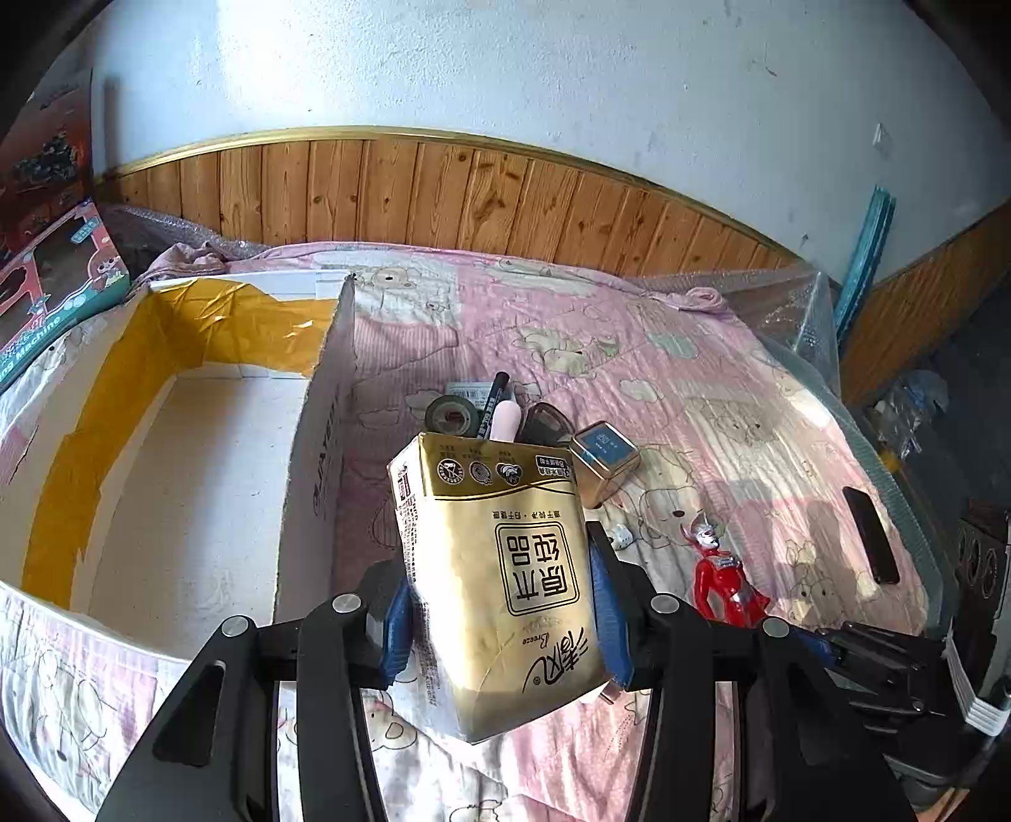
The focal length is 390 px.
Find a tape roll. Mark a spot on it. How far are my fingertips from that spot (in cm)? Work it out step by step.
Where the fingertips would meet: pixel (504, 530), depth: about 13.1 cm
Tape roll: pixel (447, 415), depth: about 35.8 cm
Ahead = object depth - fingertip depth = 35.8 - 13.1 = 22.7 cm
Right of the fingertips: about -5.3 cm
Down from the fingertips: about -4.7 cm
Straight-line distance = sqrt(ahead^2 + right^2 + down^2) = sqrt(22.7^2 + (-5.3)^2 + (-4.7)^2) = 23.8 cm
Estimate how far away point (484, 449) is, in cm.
9.7
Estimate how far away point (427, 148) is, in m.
0.502
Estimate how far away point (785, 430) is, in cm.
50.4
